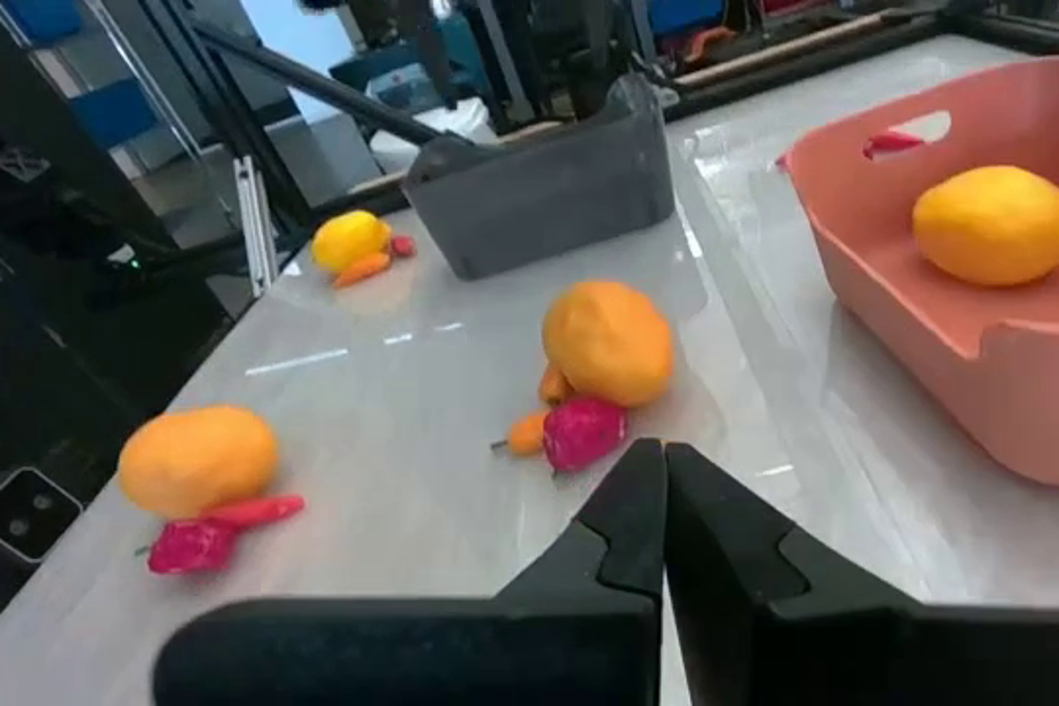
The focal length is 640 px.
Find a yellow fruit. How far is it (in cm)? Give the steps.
Location: (995, 216)
Opposite edges: (995, 167), (995, 285)
Size in the image = 285 - 167 = 118 px
Actual size ≈ 5.4 cm
Distance from the camera = focal length × actual size / size in the image = 640 × 5.4 / 118 = 29.3 cm
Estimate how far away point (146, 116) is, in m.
3.319
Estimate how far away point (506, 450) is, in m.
0.318
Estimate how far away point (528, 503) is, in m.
0.285
